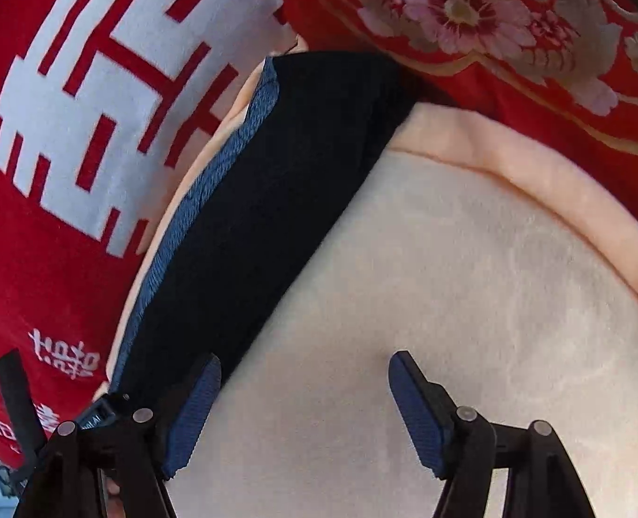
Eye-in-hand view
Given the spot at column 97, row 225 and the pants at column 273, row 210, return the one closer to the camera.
the pants at column 273, row 210
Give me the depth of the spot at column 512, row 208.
108 millimetres
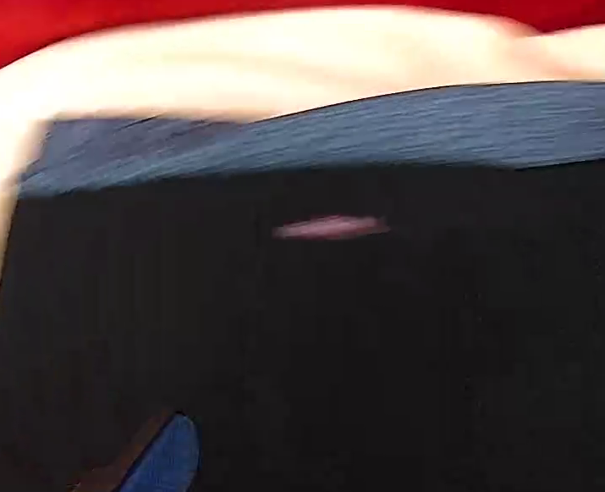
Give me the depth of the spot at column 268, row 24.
211 millimetres
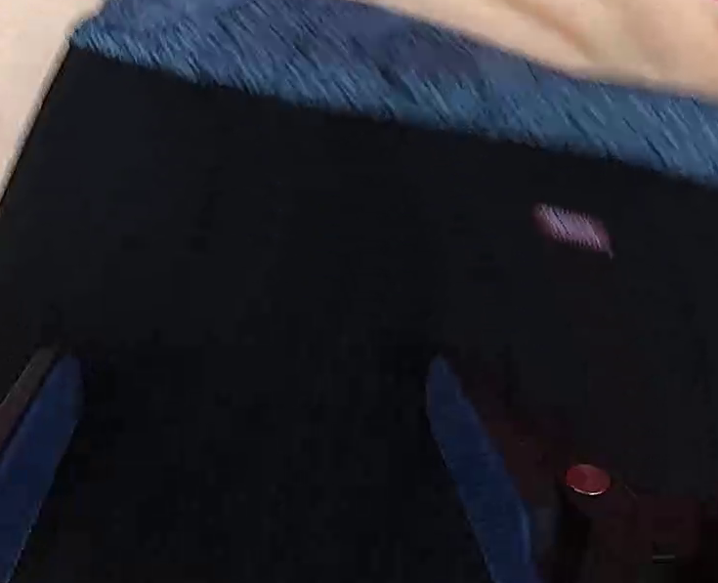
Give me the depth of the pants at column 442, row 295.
141 millimetres
